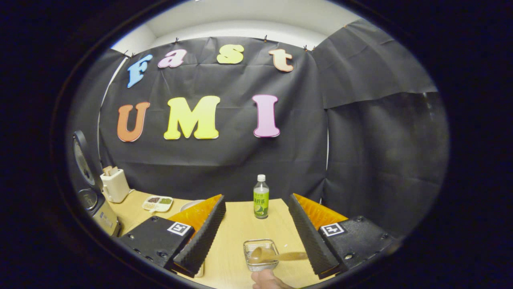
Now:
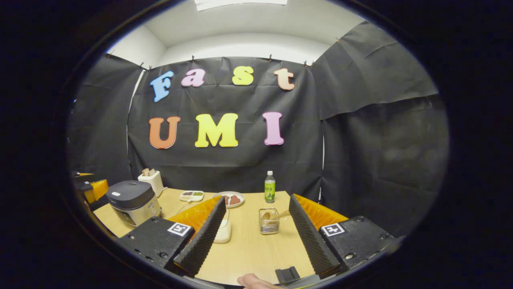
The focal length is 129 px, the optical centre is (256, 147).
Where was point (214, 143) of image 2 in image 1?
[187, 134]
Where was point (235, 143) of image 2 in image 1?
[215, 134]
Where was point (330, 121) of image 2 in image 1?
[337, 110]
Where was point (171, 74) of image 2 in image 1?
[150, 57]
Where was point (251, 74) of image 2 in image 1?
[241, 52]
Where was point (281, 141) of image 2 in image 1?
[276, 132]
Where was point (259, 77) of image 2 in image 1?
[251, 56]
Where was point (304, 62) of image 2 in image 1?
[304, 47]
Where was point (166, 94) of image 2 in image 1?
[140, 79]
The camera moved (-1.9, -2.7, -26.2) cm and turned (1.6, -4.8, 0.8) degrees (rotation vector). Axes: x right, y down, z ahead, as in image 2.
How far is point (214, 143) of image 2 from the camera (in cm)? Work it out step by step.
Match in image 1: (187, 134)
Lens distortion: too large to triangulate
Estimated depth ≈ 98.3 cm
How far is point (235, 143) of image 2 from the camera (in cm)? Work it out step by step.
Match in image 1: (215, 134)
Lens distortion: small
Corrected for the turn = (215, 134) rotated by (-1.6, 4.8, -0.8) degrees = (227, 138)
Parallax in x = 227 - 235 = -8 px, too small to triangulate
Estimated depth ≈ 100.9 cm
